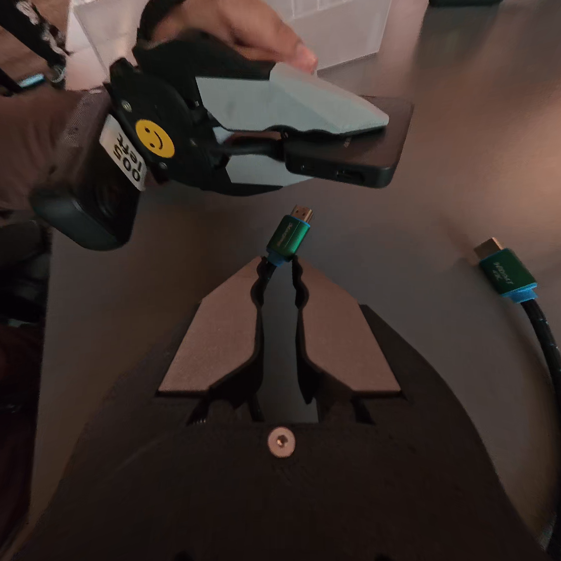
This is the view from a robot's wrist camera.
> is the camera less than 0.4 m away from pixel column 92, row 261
yes
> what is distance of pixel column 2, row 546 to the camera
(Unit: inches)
about 8.5 in
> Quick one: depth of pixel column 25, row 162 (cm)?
about 21.5 cm
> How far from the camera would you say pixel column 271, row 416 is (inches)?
about 6.1 in
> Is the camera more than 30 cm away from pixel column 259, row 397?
no
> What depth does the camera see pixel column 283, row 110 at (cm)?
about 12.3 cm
